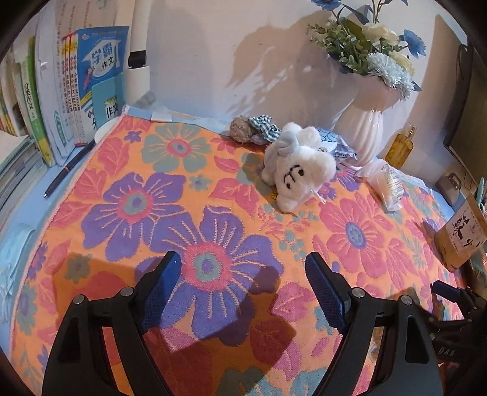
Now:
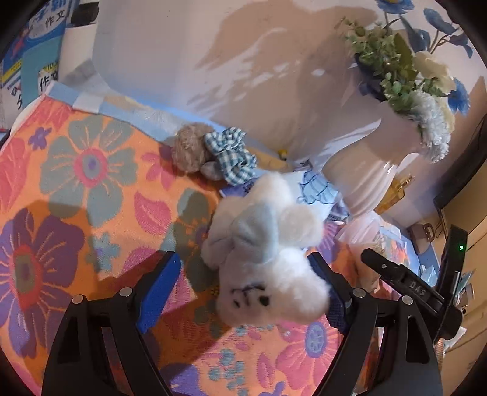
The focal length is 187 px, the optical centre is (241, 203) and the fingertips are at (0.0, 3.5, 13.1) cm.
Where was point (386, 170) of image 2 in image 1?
[372, 117]
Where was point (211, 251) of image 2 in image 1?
[267, 170]
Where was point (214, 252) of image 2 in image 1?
[268, 167]
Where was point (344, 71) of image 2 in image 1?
[324, 62]
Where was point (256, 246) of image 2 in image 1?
[288, 146]
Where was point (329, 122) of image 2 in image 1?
[328, 103]
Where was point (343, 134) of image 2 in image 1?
[341, 109]
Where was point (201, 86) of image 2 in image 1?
[233, 99]
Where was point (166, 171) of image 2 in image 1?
[229, 145]
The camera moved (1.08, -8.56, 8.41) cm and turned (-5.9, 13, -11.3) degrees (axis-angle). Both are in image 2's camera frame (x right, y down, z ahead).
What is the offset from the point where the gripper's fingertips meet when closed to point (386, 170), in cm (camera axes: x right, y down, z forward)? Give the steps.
Same point in image 1: (372, 117)
Lens distortion: too large to triangulate
Depth by eye ≈ 16.9 cm
Right of the camera ≈ 17.0 cm
Down from the camera ≈ -3.9 cm
From the fingertips = (right, down, depth) - fingertips = (17.0, -3.9, 16.9) - (0.0, 3.5, 13.1) = (17.0, -7.4, 3.8) cm
Between the fingers? no
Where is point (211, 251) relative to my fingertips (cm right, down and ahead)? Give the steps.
Same point in image 1: (267, 170)
Lens distortion: small
Corrected for the turn = (267, 170) rotated by (5.9, -13, 11.3) degrees = (233, 152)
Shift in y = 152 - 251 = -99 px
Pixels from centre = 152 - 203 = -51 px
Depth = (focal length · move down - pixels from centre · move ahead) / shift = (187 · (-8.56) - (-51) · 8.41) / (-99) = (-1600.72 - (-428.91)) / (-99) = -1171.81 / (-99) = 11.8 cm
Right of the camera = (x - centre x) · depth / focal length = (211 - 241) · 11.8 / 187 = -1.9 cm
Down from the camera = (y - centre y) · depth / focal length = (251 - 203) · 11.8 / 187 = 3.0 cm
From the fingertips = (right, down, depth) - fingertips = (-1.9, 3.0, 11.8) - (0.0, 3.5, 13.1) = (-1.9, -0.5, -1.3) cm
Between the fingers? yes
